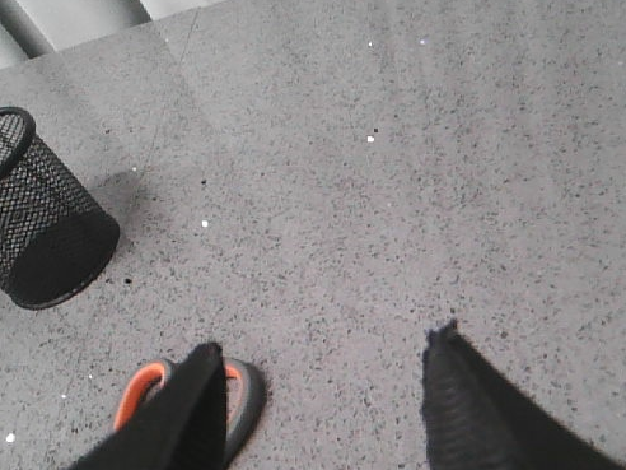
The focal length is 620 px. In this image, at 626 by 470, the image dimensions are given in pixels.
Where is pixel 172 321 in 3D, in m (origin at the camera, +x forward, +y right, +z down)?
(0.353, -0.079, 0.048)

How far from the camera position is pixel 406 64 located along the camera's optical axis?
43.1 cm

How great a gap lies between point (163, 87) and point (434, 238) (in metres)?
0.316

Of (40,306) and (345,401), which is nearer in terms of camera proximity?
(345,401)

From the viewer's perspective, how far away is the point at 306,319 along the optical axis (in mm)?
319

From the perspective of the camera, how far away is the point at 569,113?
0.343 meters

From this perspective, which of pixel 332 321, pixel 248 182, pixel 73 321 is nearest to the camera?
pixel 332 321

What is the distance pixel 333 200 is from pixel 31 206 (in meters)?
0.174

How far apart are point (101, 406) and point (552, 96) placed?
11.90 inches

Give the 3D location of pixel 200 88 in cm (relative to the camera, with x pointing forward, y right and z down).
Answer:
(51.3, -9.3, -12.1)

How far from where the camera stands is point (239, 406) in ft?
0.951

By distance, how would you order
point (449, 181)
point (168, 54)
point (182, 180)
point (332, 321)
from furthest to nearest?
1. point (168, 54)
2. point (182, 180)
3. point (449, 181)
4. point (332, 321)

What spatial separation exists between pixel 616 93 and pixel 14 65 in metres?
0.610

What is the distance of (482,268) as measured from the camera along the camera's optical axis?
0.299 m

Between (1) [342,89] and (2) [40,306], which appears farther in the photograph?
(1) [342,89]

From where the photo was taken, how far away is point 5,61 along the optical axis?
0.691 m

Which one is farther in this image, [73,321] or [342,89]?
[342,89]

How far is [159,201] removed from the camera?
43.2 centimetres

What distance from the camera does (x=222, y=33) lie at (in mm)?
561

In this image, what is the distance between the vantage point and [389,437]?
0.865 feet

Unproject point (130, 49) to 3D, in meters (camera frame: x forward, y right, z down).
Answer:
(0.609, -0.178, -0.181)

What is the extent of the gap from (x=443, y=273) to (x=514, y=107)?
122mm

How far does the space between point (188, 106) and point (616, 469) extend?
47.0 centimetres
